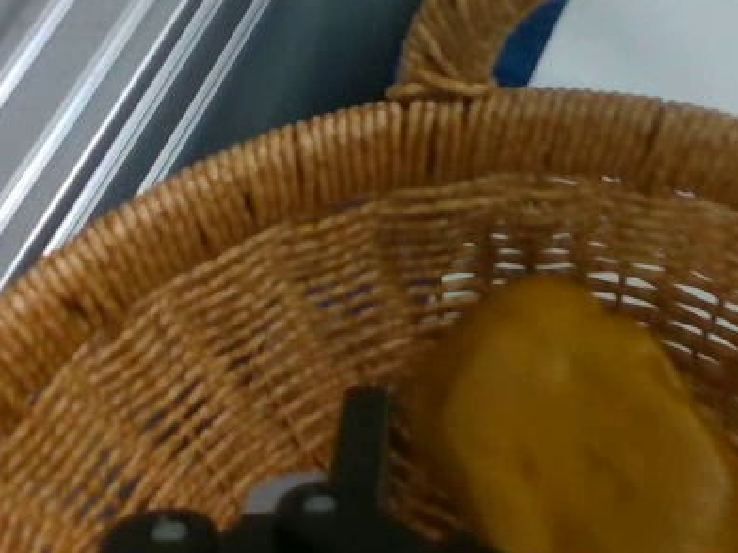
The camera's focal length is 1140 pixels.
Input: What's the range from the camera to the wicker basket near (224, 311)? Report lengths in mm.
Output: 257 millimetres.
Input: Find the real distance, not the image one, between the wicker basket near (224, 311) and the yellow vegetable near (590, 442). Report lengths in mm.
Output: 86 millimetres.
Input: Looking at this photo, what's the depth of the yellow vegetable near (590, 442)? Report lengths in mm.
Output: 224 millimetres.
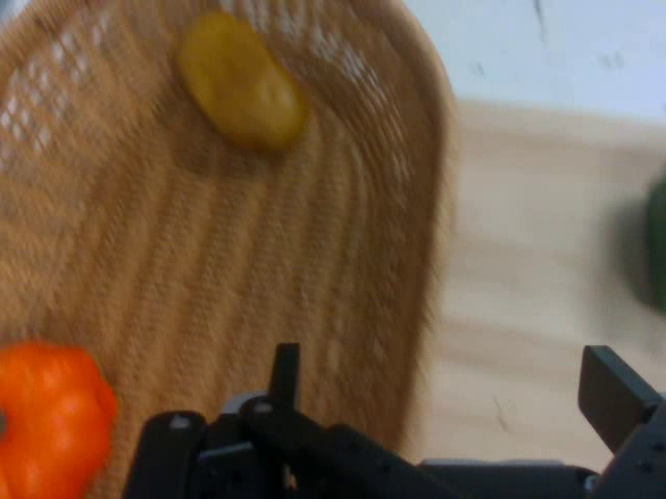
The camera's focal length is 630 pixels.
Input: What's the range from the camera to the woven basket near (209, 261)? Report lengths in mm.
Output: 369 millimetres.
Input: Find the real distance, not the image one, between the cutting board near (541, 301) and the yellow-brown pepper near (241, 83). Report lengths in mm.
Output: 205 millimetres.
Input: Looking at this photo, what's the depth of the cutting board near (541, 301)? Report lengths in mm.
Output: 353 millimetres.
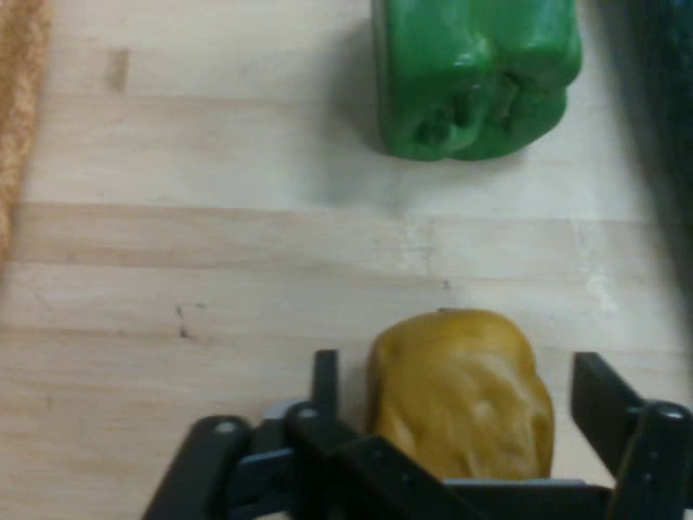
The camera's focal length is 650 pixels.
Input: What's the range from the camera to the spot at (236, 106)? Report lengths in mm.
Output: 269 millimetres.
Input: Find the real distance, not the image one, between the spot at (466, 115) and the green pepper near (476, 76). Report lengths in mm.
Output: 20 millimetres.
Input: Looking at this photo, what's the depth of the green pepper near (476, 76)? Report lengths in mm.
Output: 199 millimetres.
